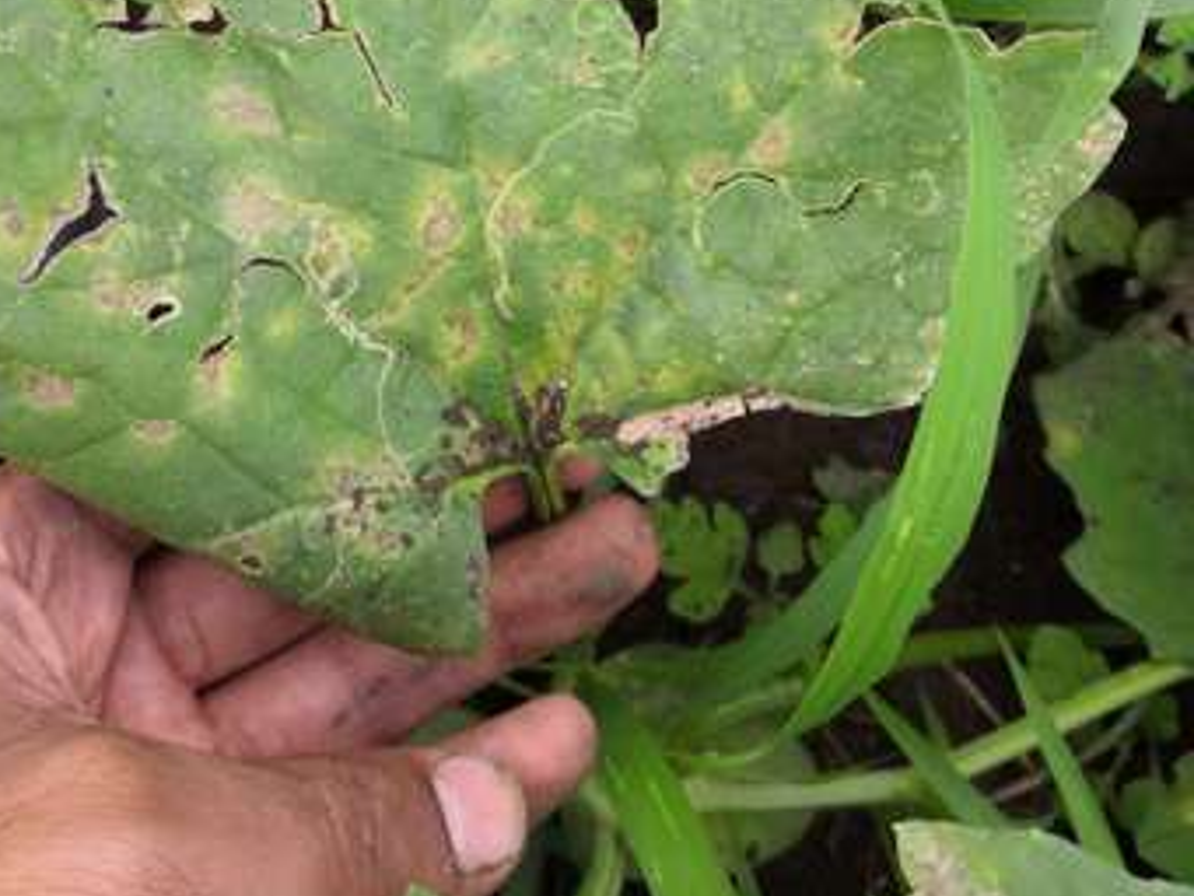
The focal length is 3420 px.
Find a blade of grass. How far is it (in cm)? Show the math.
Pixel: (943, 432)
Edges: (838, 712), (978, 68)
Span in the image = √((978 - 838)² + (712 - 68)²) = 659 px
Actual span ≈ 11.5 cm
Depth = focal length × actual span / span in the image = 3420 × 11.5 / 659 = 59.7 cm
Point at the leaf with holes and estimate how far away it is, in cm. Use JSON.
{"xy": [404, 127], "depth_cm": 60.8}
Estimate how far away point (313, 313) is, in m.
0.61
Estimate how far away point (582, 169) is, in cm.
61.2
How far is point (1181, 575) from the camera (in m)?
0.74
